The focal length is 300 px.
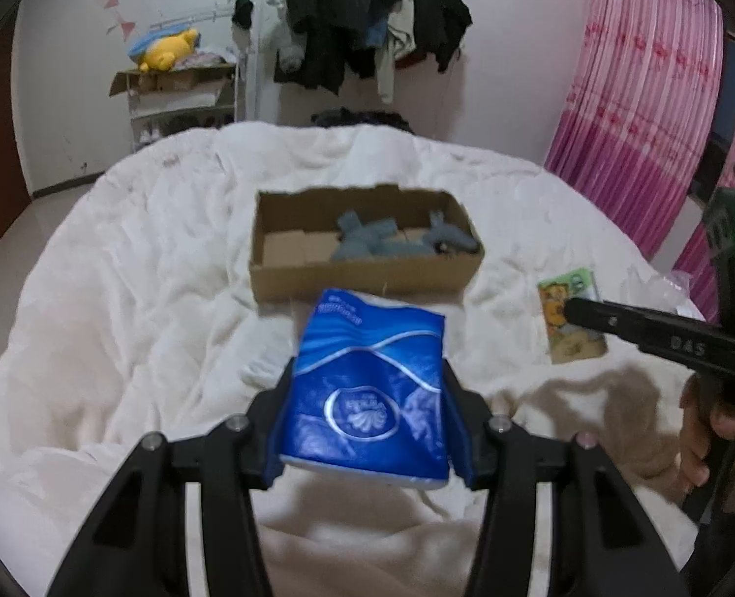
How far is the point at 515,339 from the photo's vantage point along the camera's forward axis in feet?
1.25

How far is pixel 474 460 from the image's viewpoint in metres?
0.07

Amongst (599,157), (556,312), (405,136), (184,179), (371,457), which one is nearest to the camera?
(371,457)

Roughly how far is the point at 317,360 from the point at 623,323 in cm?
17.4

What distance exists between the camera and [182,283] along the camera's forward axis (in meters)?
0.34

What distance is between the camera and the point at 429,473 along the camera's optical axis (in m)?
0.08

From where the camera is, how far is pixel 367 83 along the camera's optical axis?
169.2cm

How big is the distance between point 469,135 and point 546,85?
0.96 metres

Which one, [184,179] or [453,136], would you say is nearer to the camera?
[184,179]

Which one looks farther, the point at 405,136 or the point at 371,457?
the point at 405,136

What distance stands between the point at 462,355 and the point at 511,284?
0.17 m

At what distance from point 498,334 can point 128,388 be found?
0.47 m

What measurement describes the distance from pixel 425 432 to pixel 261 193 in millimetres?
332

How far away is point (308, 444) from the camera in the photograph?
0.275 ft

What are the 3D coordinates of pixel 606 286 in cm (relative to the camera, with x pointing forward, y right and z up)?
(52.1, 53.7, 2.3)

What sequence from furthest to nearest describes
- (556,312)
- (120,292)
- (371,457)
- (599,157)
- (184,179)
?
(599,157) → (184,179) → (120,292) → (556,312) → (371,457)

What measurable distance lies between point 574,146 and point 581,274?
2.77 metres

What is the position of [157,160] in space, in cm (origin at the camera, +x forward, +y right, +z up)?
(55.1, -51.7, 33.8)

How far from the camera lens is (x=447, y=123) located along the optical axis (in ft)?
6.67

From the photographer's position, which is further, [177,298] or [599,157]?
[599,157]

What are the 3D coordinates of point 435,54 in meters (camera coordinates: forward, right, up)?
(1.399, 0.433, 1.526)

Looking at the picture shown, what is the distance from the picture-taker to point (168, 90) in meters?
1.16

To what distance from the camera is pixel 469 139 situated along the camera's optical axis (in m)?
2.16
